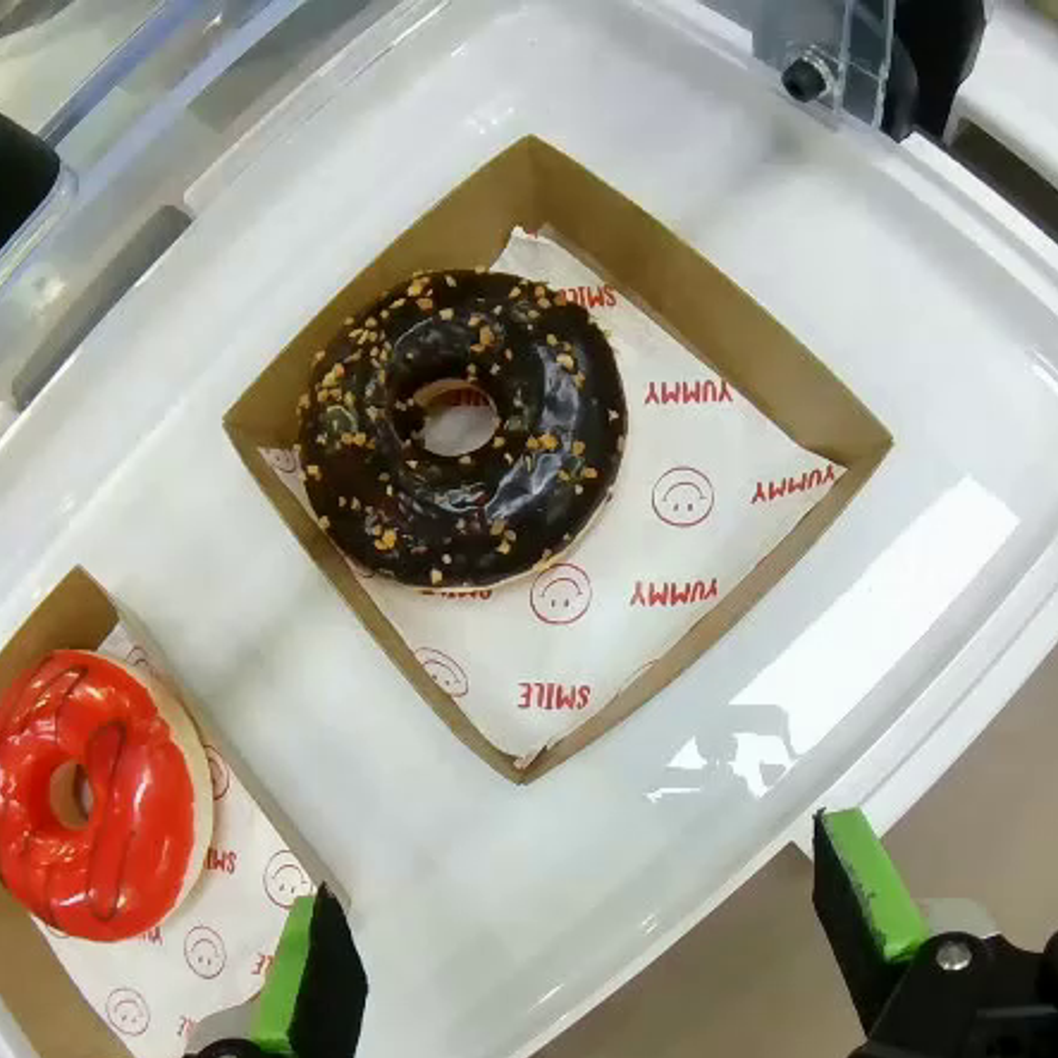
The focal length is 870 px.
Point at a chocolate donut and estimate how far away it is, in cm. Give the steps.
Pixel: (486, 514)
Endpoints: (302, 428), (624, 428)
Apparent size = 624 - 302 = 322 px
True size: about 8.8 cm
Distance from the camera = focal length * true size / apparent size = 870 * 8.8 / 322 = 23.8 cm
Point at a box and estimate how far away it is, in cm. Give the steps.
Pixel: (533, 189)
Endpoints: (361, 271), (722, 633)
Apparent size = sqrt((722 - 361)^2 + (633 - 271)^2) = 511 px
True size: about 14.7 cm
Distance from the camera = focal length * true size / apparent size = 870 * 14.7 / 511 = 25.0 cm
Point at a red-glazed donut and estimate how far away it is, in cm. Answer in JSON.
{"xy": [103, 877], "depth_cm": 23.3}
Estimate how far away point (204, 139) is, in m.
0.288
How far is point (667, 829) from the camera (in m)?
0.229
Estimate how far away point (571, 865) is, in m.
0.234
